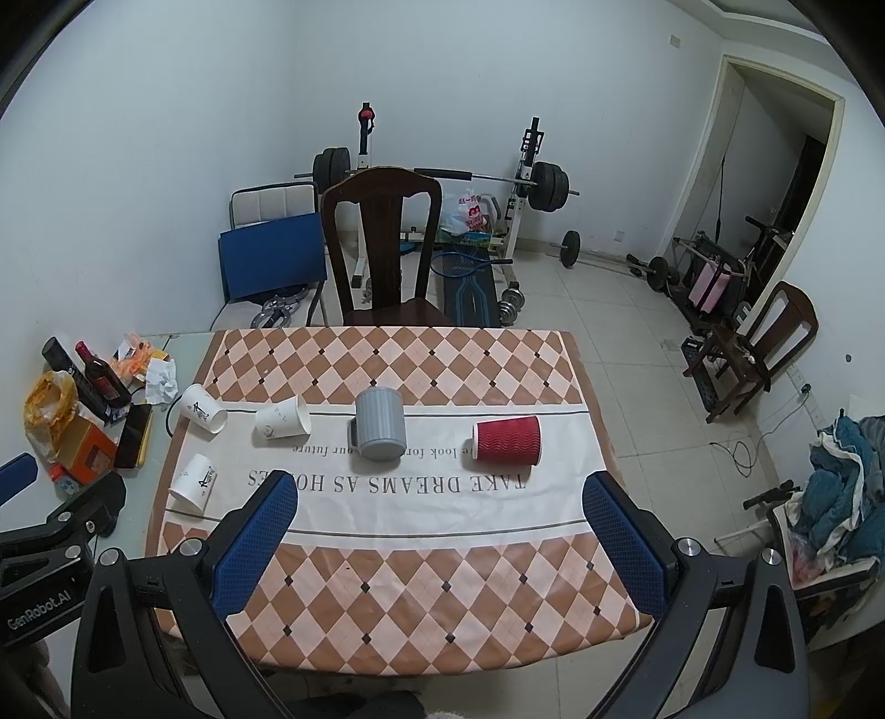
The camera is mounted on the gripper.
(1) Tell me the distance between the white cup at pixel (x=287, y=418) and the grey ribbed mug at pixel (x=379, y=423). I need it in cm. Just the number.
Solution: 16.3
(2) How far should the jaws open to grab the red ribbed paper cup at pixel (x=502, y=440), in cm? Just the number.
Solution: 7.6
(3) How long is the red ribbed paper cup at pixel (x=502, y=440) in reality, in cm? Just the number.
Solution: 11.0
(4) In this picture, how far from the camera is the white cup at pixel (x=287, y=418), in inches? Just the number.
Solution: 21.0
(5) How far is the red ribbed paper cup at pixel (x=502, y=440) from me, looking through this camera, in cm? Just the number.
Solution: 53.9
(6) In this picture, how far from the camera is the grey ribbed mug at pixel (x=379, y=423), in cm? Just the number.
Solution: 52.6
